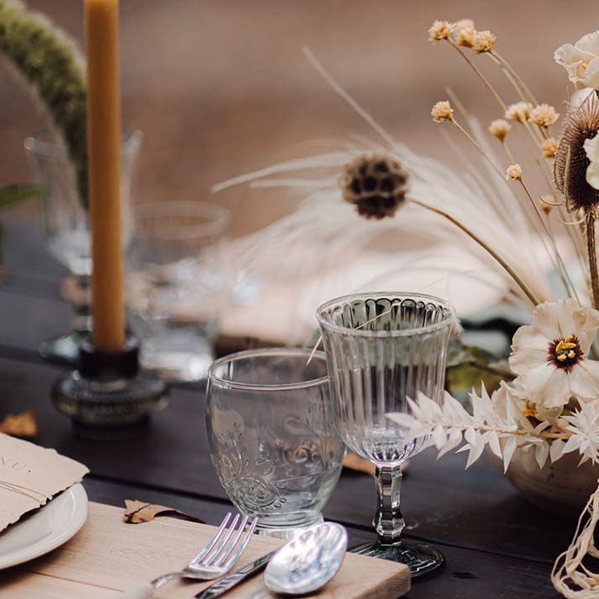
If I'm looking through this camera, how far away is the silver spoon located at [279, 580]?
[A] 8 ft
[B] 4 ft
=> B
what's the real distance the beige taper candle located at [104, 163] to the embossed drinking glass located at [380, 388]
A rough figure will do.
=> 1 ft.
